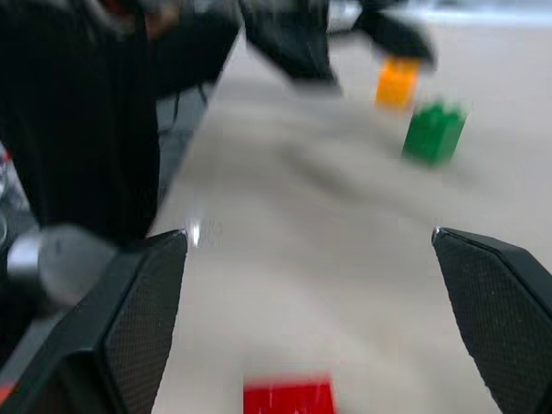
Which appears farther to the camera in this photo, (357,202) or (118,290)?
(357,202)

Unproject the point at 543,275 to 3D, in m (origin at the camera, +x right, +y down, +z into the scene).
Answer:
(0.051, 0.013, 0.069)

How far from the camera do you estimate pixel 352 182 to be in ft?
0.870

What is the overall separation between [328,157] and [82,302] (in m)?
0.245

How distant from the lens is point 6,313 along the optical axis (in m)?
0.338

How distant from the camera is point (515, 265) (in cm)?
7.2

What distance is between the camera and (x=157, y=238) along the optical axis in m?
0.088

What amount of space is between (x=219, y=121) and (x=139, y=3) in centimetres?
11.6

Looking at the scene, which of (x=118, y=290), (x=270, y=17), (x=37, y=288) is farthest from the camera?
(x=37, y=288)

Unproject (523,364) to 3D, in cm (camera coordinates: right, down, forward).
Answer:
(4.6, 2.9, 6.6)

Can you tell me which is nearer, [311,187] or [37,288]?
[311,187]

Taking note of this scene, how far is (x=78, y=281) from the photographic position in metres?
0.369

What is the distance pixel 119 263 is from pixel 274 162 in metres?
0.218

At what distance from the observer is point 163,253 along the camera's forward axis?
83mm

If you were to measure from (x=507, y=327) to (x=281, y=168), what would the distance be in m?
0.217

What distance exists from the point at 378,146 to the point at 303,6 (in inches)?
5.10

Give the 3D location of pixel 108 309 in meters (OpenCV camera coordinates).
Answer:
(-0.029, 0.018, 0.062)

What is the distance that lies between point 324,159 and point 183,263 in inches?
8.04

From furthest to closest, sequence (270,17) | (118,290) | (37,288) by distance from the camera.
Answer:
(37,288)
(270,17)
(118,290)

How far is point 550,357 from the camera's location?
61 mm

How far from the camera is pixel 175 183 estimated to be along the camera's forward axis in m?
0.263

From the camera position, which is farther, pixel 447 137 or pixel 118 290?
pixel 447 137

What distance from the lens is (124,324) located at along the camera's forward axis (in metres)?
0.063
